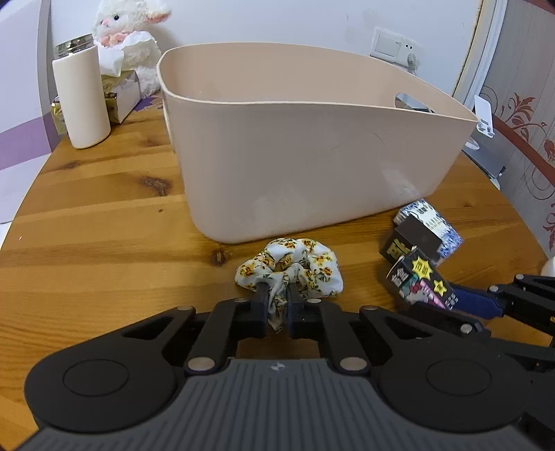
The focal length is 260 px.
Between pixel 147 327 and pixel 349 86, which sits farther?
pixel 349 86

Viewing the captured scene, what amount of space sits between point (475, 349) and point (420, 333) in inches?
0.90

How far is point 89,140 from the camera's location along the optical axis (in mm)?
267

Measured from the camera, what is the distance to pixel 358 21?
47.0 cm

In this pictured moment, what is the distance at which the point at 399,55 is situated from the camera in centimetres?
55.2

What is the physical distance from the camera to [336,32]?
48.9cm

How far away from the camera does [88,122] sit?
25.2 cm

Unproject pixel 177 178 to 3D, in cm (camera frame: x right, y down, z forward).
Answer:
(-10.2, -4.8, 24.7)

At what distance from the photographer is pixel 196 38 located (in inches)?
17.12

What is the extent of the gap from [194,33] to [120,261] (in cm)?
51.1

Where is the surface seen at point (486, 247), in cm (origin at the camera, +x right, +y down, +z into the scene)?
(25.4, 2.7, 23.9)

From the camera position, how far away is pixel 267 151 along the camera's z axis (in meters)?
0.128

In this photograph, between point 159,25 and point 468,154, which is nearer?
point 159,25

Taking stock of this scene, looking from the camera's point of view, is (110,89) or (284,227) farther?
(110,89)

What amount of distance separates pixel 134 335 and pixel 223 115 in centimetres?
9.6

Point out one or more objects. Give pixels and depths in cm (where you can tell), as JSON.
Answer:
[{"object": "round wooden table", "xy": [104, 226], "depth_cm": 19.5}, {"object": "metal cap", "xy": [74, 46]}, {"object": "big beige plastic storage bin", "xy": [312, 167], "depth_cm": 14.9}, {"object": "white plush lamb", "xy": [130, 38], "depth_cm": 29.9}]

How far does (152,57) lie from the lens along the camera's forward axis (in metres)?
0.367

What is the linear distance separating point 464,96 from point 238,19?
0.795m
